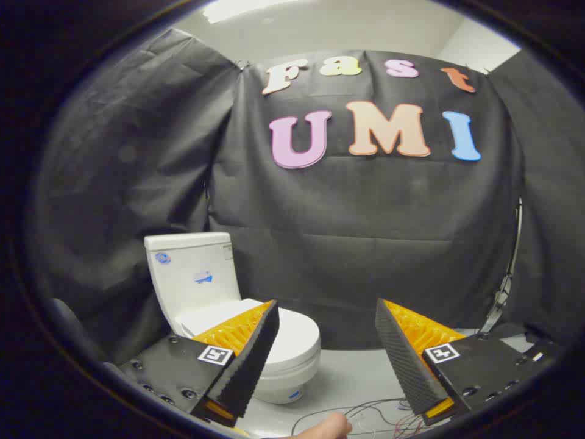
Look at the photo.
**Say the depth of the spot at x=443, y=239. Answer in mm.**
I'd say 552 millimetres.

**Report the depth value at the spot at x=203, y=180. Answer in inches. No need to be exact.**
About 34 inches.

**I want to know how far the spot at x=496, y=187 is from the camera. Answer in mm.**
It's roughly 453 millimetres from the lens.

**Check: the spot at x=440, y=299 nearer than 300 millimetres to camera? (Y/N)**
N.

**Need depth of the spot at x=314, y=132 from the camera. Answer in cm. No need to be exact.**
About 67 centimetres.

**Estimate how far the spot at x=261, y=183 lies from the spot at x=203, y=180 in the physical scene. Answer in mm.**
That's roughly 324 millimetres.

